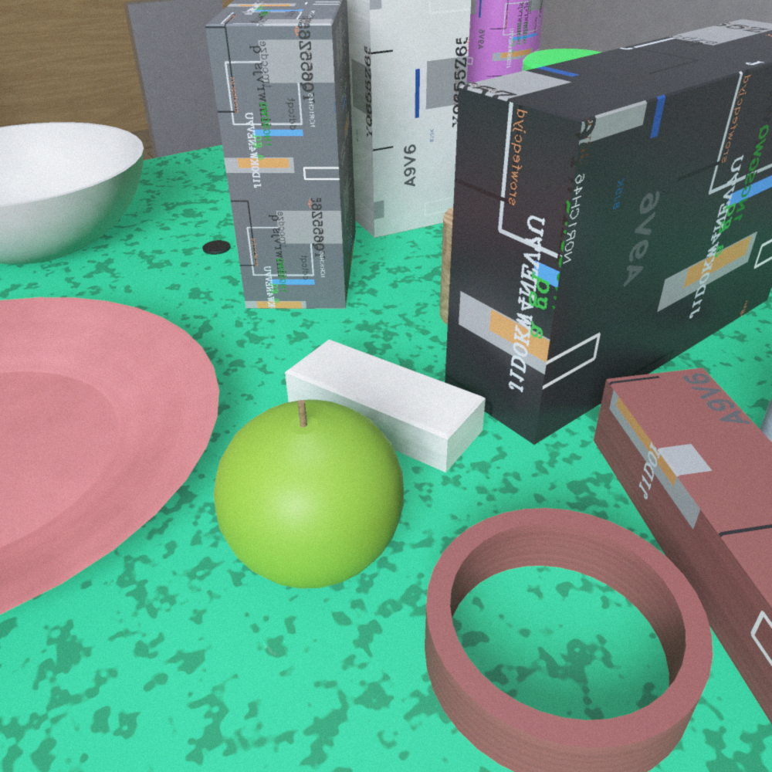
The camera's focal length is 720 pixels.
Find the real distance, not the image one, between the coin located at (x=216, y=247) and the box located at (x=607, y=218). I need it in cm.
30.6 cm.
Using depth, how far is the block located at (x=392, y=401) from point (x=147, y=468)? I need it in cm.
11.2 cm.
Give me the depth of point (x=587, y=499). I need it in cm.
31.3 cm.
is the block located at (x=392, y=401) nearer to camera compared to the coin located at (x=216, y=247)
Write 1 for yes and 0 for no.
1
Are the camera and the box located at (x=607, y=218) separated by more than 10 cm? Write 1 for yes and 0 for no.
1
What's the distance from my viewpoint to point (x=408, y=174)? I need it in cm.
51.0 cm.
In this picture, how far from the camera is point (x=147, y=468)? I need it in cm.
31.3 cm.
